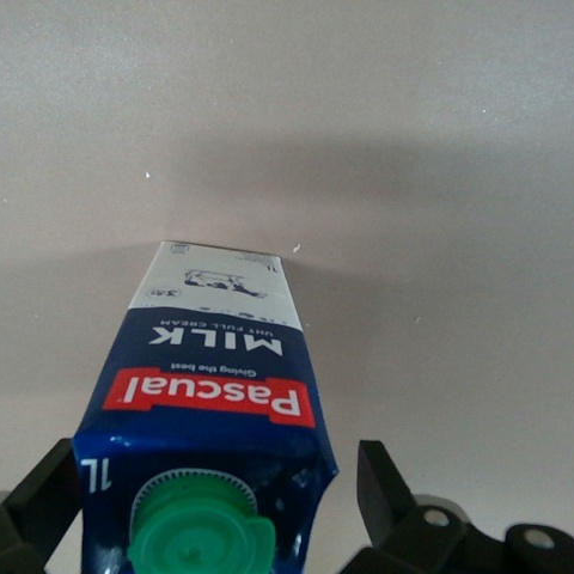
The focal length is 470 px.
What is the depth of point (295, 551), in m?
0.123
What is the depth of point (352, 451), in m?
0.354
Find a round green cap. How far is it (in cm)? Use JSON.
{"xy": [196, 525], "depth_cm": 10.8}
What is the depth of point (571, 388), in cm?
34.4
